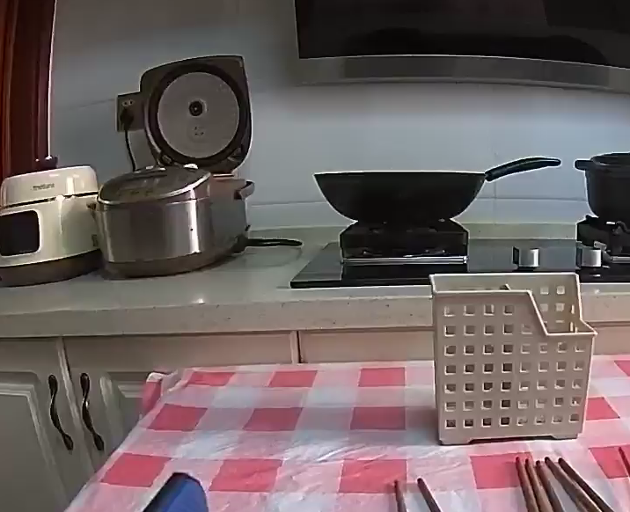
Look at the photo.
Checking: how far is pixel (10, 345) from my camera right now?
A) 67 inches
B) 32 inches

B

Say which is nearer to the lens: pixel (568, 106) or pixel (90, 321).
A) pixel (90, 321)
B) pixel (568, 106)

A

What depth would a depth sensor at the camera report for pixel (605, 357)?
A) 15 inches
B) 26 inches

B

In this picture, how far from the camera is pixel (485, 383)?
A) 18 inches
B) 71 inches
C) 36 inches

A

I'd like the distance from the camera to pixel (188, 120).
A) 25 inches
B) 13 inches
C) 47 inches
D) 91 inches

C

